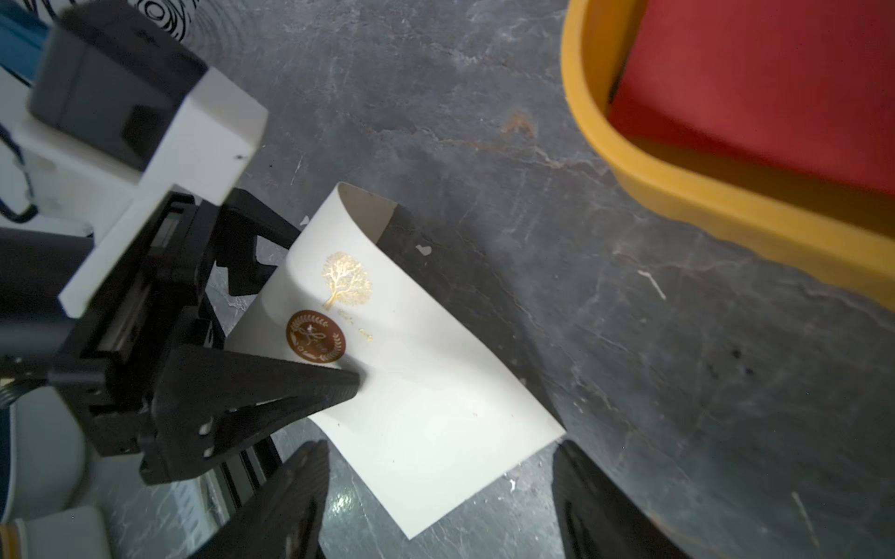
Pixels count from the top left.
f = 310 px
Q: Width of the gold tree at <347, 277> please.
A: About 2.1 cm.
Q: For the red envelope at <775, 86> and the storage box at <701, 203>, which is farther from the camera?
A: The red envelope.
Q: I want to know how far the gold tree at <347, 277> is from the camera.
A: About 14.6 cm.
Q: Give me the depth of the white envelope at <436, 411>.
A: About 15.5 cm.
